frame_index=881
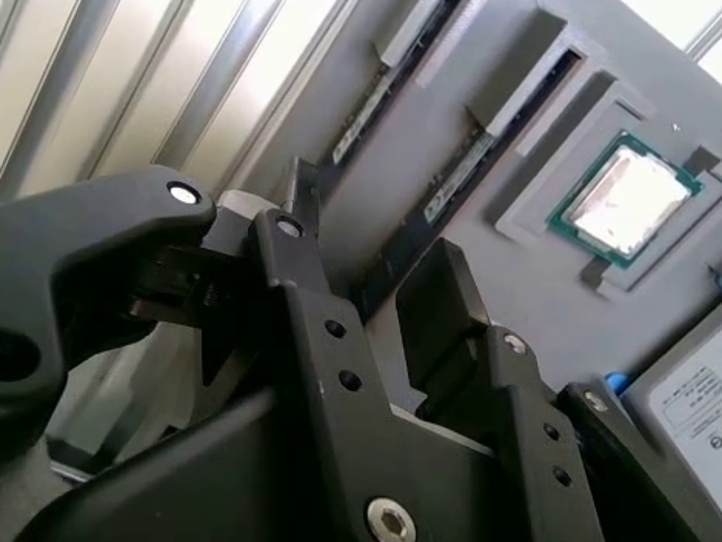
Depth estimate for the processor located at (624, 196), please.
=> It's 19.5 centimetres away.
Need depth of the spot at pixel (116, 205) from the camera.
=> Maybe 9.2 centimetres.
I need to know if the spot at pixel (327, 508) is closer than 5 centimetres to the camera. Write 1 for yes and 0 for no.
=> 0
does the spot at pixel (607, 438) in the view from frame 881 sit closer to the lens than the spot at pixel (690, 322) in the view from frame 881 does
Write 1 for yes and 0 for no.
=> 1
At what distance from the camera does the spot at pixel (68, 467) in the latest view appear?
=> 25.6 centimetres or so.
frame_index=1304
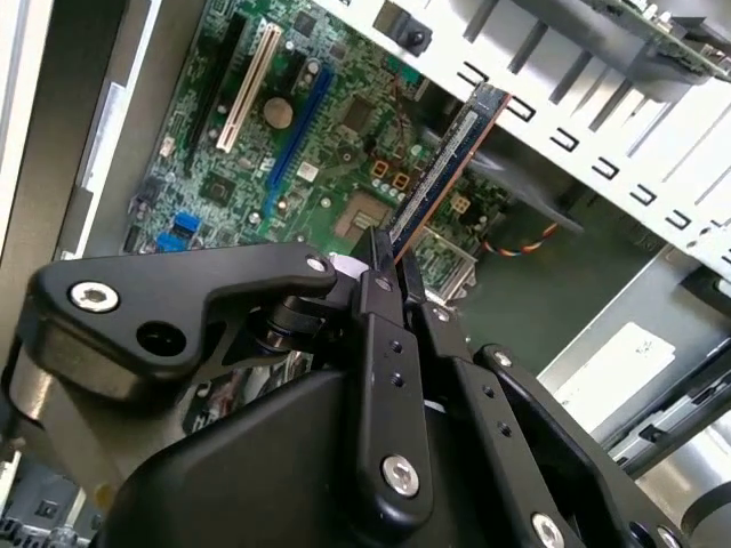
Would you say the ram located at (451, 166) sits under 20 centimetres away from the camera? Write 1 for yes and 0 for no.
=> 1
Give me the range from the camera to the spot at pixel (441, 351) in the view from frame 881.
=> Looks like 13.3 centimetres.
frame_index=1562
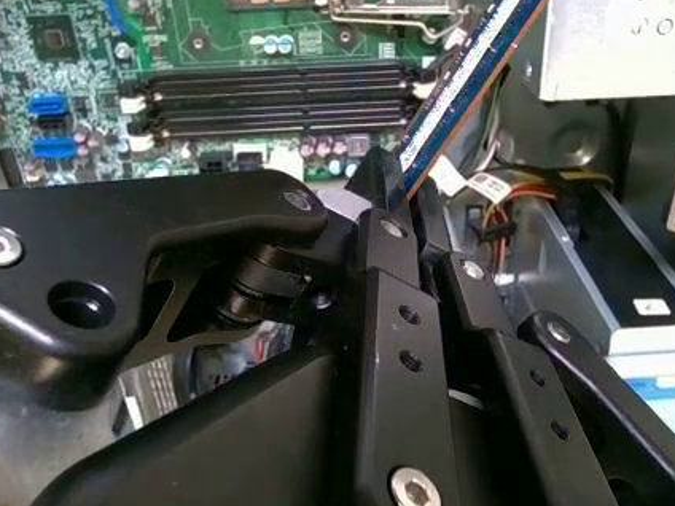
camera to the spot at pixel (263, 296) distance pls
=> Somewhere near 11.0 centimetres.
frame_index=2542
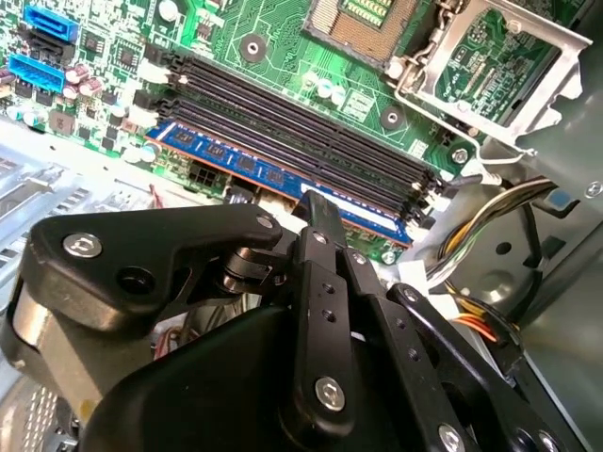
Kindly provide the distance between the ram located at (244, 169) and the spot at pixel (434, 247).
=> Roughly 13.9 centimetres.
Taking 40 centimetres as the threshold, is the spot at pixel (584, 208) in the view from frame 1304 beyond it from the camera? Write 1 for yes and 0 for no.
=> 0
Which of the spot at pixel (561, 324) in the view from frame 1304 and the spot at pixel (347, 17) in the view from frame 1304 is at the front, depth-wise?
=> The spot at pixel (347, 17) in the view from frame 1304 sits closer.
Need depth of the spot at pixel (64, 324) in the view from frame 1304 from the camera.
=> Depth: 6.1 centimetres.
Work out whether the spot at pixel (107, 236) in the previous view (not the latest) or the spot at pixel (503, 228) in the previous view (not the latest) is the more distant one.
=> The spot at pixel (503, 228) in the previous view (not the latest) is further away.
